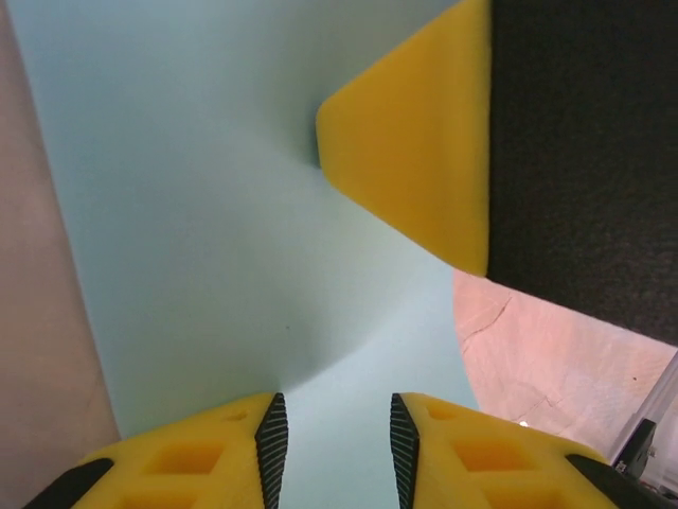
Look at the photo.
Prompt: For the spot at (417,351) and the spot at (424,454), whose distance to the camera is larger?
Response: The spot at (417,351)

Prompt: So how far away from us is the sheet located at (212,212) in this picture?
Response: 7.2 cm

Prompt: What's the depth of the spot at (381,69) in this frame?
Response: 5.8 cm

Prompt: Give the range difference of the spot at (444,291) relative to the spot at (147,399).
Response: 5.2 cm

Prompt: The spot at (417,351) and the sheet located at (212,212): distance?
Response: 7.8 cm

